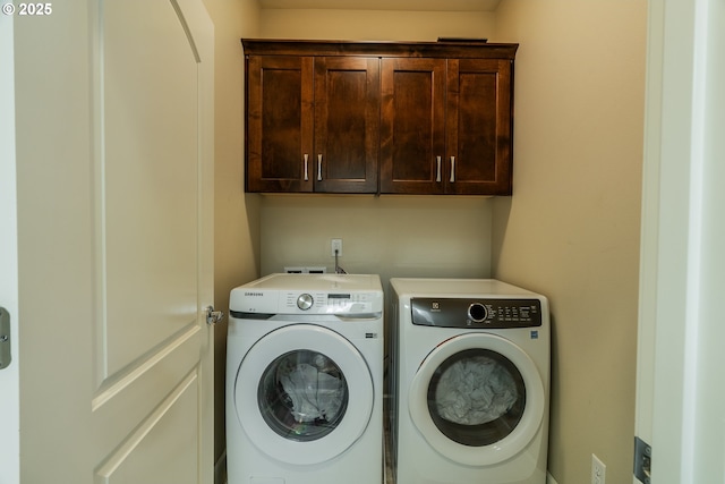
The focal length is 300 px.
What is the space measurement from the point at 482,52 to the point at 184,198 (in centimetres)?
173

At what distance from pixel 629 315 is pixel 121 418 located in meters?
1.44

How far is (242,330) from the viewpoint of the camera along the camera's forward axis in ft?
4.21

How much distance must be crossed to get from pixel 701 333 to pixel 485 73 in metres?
1.73

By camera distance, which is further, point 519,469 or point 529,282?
point 529,282

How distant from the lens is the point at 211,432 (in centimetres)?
112

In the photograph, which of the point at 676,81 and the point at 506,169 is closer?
the point at 676,81

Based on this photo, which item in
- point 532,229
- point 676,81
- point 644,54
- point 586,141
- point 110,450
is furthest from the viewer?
point 532,229

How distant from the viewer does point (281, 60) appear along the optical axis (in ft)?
5.49

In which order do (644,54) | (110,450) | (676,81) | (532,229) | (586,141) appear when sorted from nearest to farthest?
(676,81), (110,450), (644,54), (586,141), (532,229)

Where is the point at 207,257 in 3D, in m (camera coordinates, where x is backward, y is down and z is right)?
(-1.07, 0.06, -0.55)

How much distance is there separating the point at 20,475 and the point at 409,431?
3.95ft

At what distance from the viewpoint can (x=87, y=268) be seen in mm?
536

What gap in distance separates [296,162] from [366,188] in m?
0.43

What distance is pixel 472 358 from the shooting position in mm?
1343

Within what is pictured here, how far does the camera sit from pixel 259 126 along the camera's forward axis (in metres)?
1.70

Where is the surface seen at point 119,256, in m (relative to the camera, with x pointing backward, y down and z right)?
(-0.62, 0.03, -0.50)

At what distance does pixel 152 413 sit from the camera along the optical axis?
744 mm

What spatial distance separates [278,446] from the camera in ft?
4.16

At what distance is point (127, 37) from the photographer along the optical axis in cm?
63

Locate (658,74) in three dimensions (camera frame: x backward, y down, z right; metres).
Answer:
(-0.42, -0.24, 0.42)

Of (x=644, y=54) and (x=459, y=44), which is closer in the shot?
(x=644, y=54)

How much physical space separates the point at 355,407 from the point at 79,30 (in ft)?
4.51
